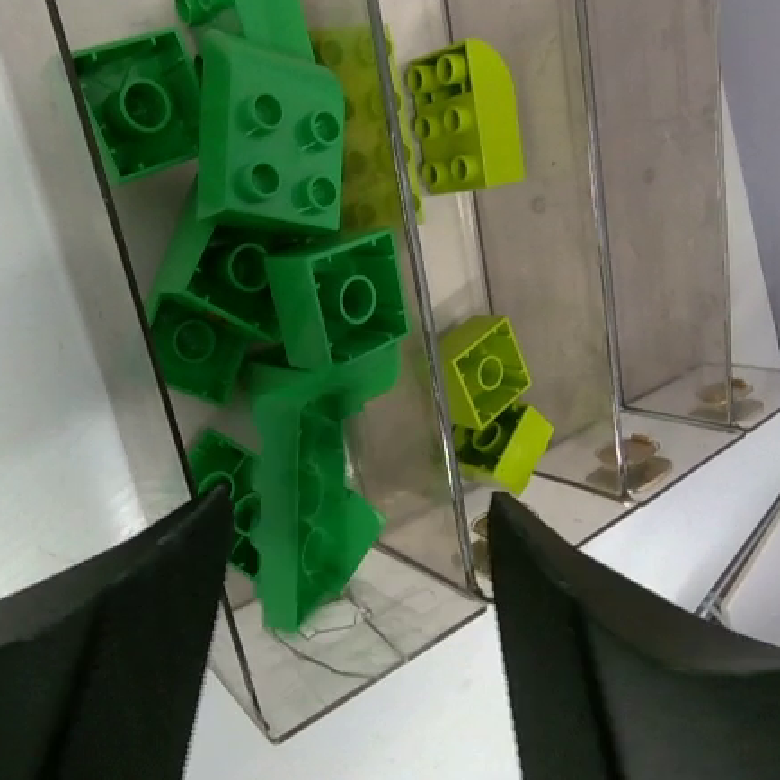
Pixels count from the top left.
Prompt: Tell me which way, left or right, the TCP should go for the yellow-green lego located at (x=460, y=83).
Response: right

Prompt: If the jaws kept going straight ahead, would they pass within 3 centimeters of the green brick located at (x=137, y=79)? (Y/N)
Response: N

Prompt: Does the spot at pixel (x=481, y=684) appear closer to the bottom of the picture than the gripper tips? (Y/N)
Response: Y

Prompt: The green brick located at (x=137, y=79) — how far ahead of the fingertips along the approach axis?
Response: approximately 8.6 centimeters

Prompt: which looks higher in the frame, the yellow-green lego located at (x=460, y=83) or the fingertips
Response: the yellow-green lego located at (x=460, y=83)

